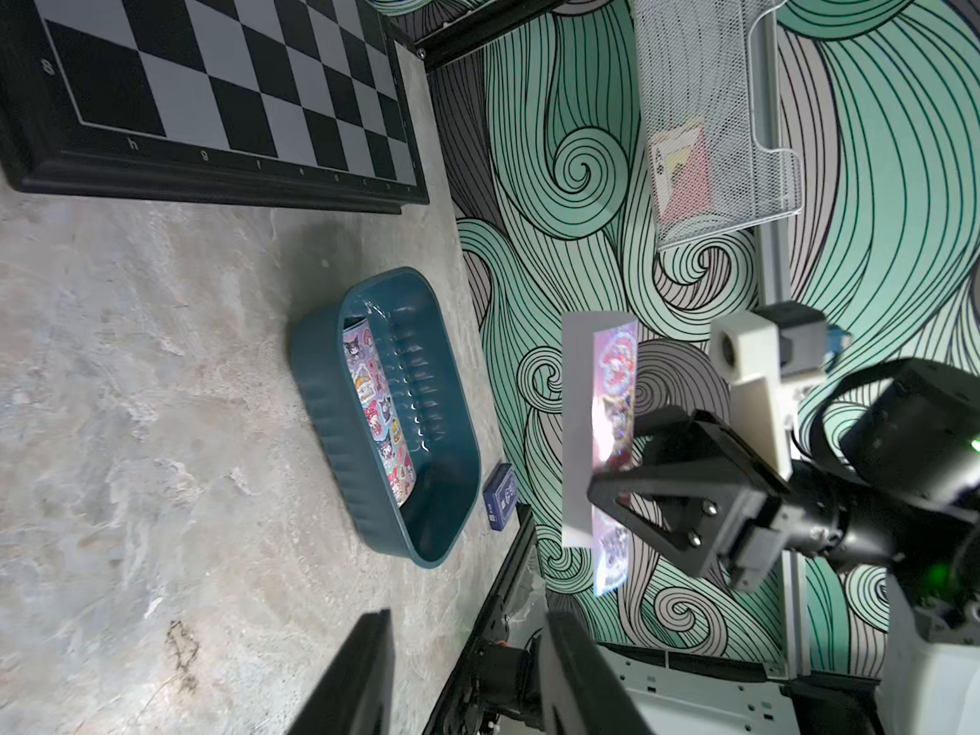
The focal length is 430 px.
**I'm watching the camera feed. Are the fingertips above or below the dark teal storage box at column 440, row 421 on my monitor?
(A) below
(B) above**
A

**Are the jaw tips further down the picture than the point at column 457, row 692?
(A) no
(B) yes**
A

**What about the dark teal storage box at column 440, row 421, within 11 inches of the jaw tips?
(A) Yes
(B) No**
B

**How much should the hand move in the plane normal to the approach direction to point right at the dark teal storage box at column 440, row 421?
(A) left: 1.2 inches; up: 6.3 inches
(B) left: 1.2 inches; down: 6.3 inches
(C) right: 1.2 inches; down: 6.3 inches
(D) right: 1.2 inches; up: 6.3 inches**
B

